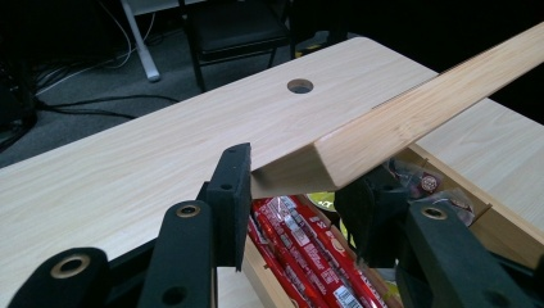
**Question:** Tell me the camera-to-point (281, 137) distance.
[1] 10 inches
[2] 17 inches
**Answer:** 2

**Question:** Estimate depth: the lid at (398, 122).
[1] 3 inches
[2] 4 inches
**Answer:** 1

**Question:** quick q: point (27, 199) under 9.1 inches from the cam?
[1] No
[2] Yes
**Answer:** 1

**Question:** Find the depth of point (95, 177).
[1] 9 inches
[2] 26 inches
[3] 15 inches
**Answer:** 3

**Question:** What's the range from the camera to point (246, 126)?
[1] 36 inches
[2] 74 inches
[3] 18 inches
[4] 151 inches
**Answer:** 3

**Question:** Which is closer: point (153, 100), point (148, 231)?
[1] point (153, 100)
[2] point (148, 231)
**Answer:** 2

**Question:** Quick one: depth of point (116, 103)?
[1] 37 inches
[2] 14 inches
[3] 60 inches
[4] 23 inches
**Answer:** 3

